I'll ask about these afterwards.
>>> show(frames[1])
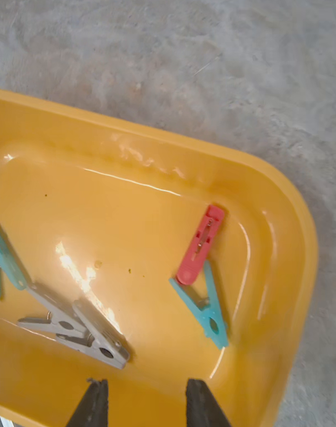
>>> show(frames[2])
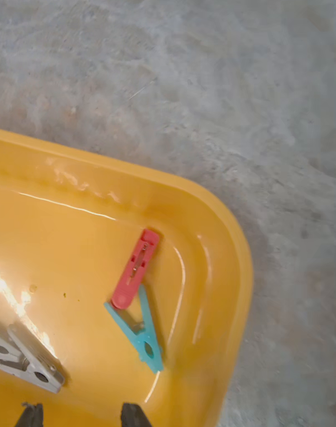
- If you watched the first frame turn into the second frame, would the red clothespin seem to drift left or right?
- left
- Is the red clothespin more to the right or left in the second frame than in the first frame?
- left
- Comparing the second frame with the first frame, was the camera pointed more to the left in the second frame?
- no
